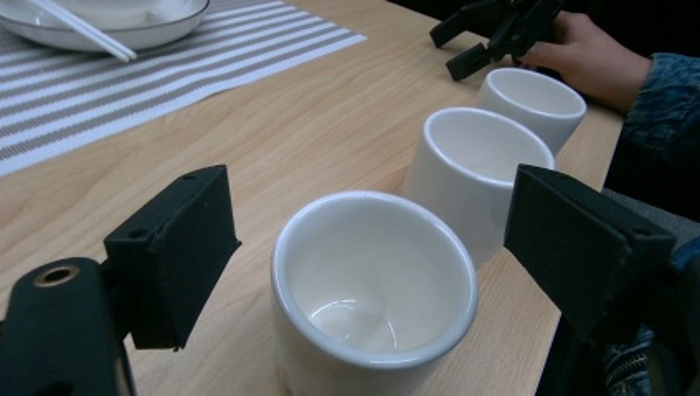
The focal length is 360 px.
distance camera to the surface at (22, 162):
21.3 cm.
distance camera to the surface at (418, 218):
13.4 cm.
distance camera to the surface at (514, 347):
17.5 cm.
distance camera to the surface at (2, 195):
19.5 cm.
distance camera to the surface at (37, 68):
28.6 cm.
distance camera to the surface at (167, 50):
33.8 cm.
